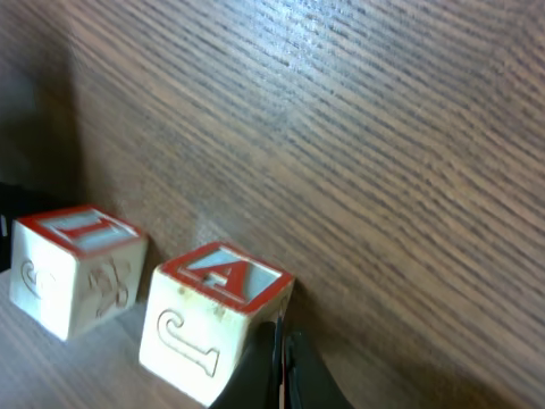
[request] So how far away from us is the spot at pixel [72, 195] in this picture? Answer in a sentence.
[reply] I'd say 0.149 meters.
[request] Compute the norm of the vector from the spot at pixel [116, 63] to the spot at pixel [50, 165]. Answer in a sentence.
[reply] They're about 0.054 meters apart.
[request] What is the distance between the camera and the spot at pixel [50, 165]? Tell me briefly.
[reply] Close to 0.151 meters.
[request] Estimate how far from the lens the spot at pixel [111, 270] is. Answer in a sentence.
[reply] The spot at pixel [111, 270] sits about 0.124 meters away.
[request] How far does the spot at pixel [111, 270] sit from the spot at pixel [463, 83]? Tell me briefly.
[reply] Close to 0.118 meters.
